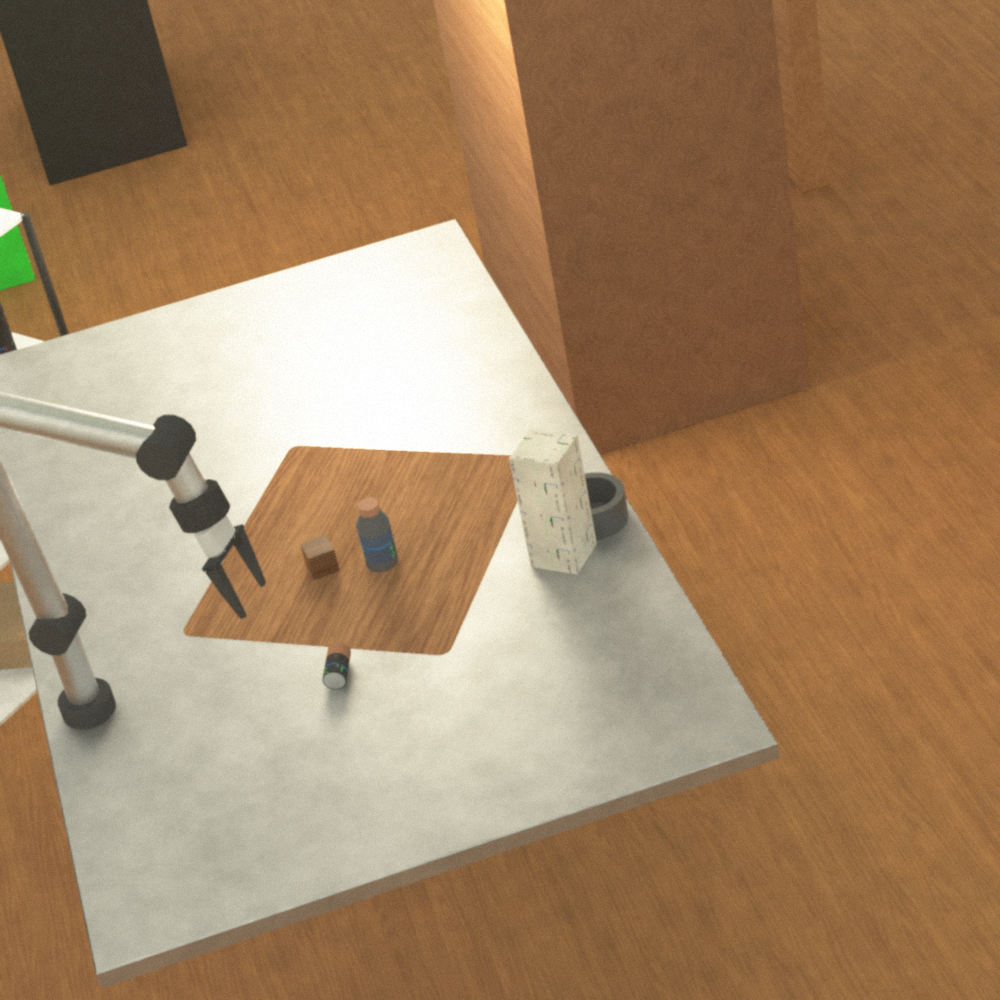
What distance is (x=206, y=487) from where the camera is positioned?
2861 millimetres

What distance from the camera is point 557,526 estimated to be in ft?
10.410

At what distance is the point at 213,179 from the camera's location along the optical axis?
227.42 inches

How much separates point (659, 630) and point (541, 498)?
0.814 ft

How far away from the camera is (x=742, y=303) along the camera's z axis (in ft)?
14.647

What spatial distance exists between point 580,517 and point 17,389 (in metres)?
1.162

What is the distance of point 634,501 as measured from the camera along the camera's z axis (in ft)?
14.533

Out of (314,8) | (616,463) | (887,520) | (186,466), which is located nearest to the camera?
(186,466)

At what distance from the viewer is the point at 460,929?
3.619 m

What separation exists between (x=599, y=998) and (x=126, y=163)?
3.164 metres

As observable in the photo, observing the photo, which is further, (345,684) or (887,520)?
(887,520)

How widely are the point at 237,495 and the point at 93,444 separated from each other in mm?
689

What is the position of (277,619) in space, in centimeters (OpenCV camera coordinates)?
(-31.9, 17.1, 324.7)

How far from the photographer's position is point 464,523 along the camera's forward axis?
335.4 centimetres

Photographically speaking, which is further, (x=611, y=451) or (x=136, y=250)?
(x=136, y=250)

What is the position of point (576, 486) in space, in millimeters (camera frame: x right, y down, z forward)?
(107, -19, 3170)

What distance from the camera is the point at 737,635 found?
4069 millimetres
